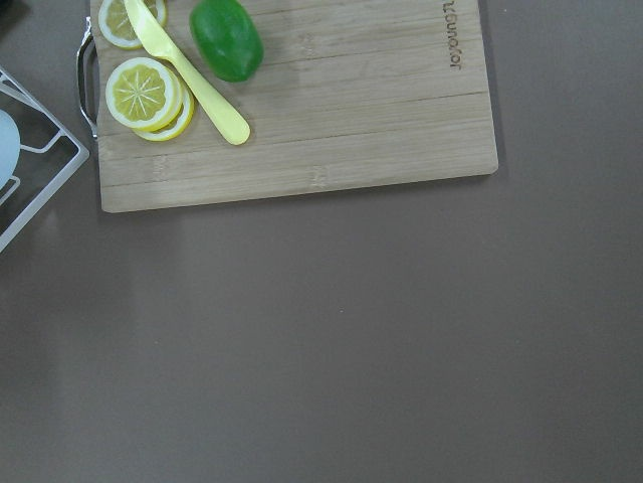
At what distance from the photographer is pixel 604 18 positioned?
15.17 inches

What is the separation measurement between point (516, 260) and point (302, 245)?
0.175m

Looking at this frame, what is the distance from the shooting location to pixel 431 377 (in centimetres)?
37.9

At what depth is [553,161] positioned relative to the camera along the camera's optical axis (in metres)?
0.382

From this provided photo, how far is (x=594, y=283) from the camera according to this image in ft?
1.227

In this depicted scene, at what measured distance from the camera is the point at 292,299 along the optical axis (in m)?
0.391

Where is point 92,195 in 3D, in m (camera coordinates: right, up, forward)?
(-0.200, 0.042, 0.409)

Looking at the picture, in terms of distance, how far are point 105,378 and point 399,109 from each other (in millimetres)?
334

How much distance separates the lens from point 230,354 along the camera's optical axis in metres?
0.392

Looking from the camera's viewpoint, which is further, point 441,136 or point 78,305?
point 78,305

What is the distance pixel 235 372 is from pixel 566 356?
26.8cm

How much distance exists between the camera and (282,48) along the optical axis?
0.389 meters

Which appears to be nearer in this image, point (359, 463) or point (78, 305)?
point (359, 463)

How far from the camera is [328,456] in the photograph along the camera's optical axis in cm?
38.1

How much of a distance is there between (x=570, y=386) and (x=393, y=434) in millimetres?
145

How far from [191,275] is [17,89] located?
230 mm

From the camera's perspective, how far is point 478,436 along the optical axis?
0.374 meters

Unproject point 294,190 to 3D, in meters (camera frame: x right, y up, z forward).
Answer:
(-0.022, 0.044, 0.382)

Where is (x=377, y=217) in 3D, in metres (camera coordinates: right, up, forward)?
(0.046, 0.022, 0.390)

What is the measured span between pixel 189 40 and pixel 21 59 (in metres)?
0.161
